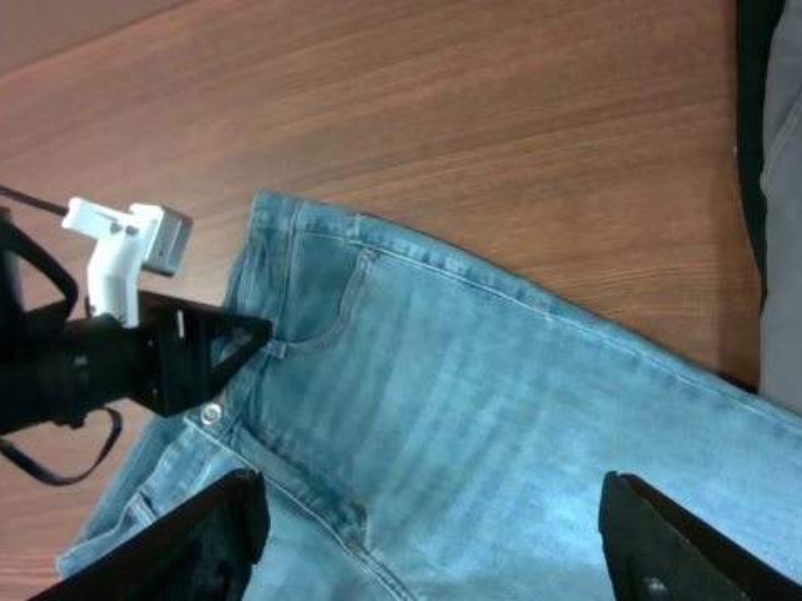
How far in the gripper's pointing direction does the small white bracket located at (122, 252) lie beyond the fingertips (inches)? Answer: 9.0 inches.
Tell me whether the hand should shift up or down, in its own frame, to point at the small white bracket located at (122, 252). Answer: Down.
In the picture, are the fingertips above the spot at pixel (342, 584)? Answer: Yes.
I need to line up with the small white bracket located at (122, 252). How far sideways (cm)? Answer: Left 18.6 centimetres.
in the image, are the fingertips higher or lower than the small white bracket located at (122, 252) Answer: Lower.
